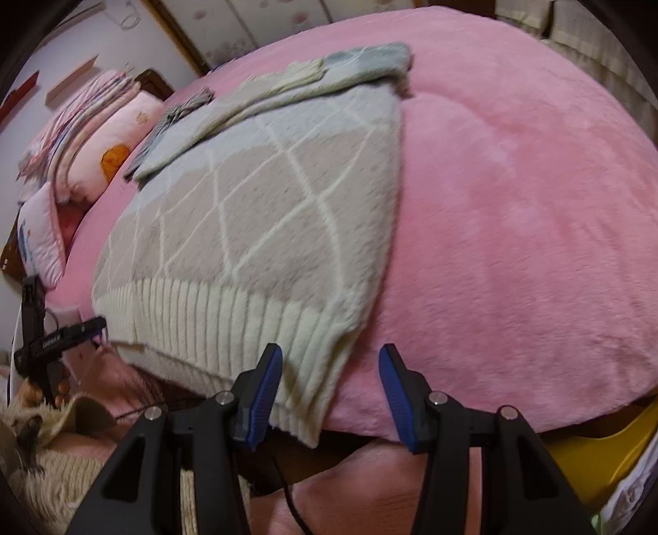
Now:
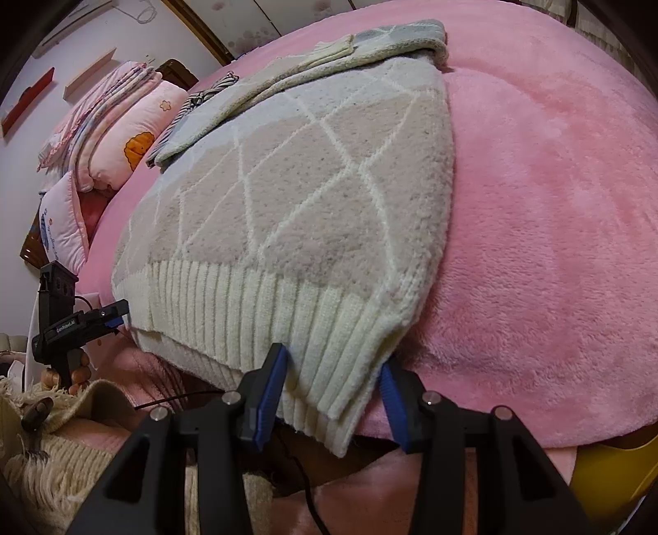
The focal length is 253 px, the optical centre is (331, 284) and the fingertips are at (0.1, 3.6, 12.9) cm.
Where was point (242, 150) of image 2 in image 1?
[216, 176]
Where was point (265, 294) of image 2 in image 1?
[239, 308]
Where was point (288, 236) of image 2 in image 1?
[257, 258]
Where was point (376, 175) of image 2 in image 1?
[331, 205]
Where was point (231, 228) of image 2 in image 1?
[209, 251]
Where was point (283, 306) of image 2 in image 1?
[253, 318]
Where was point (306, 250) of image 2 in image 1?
[272, 271]
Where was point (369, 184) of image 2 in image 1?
[325, 213]
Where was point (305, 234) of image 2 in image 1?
[272, 257]
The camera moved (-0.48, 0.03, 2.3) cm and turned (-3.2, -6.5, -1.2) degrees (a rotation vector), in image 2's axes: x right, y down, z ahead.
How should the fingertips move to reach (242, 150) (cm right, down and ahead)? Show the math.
In image 1: (216, 176)
Lens distortion: too large to triangulate
Depth ≈ 18.7 cm
Right of the camera ≈ -7.7 cm
Down from the camera ≈ -11.6 cm
From the fingertips = (right, down, depth) - fingertips = (-7.7, -11.6, 18.7) - (0.1, 3.6, 12.9) = (-7.8, -15.2, 5.8) cm
Between the fingers? no
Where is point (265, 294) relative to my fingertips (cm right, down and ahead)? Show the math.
In image 1: (239, 308)
Lens distortion: small
Corrected for the turn = (239, 308) rotated by (3.2, 6.5, 1.2) degrees = (270, 292)
Parallax in x = 270 - 265 = 5 px, too small to triangulate
Depth ≈ 12.2 cm
Right of the camera = (x - centre x) · depth / focal length = (265 - 331) · 12.2 / 253 = -3.2 cm
Down from the camera = (y - centre y) · depth / focal length = (294 - 284) · 12.2 / 253 = 0.5 cm
From the fingertips = (right, down, depth) - fingertips = (-3.2, 0.5, 12.2) - (0.1, 3.6, 12.9) = (-3.3, -3.1, -0.7) cm
Between the fingers? no
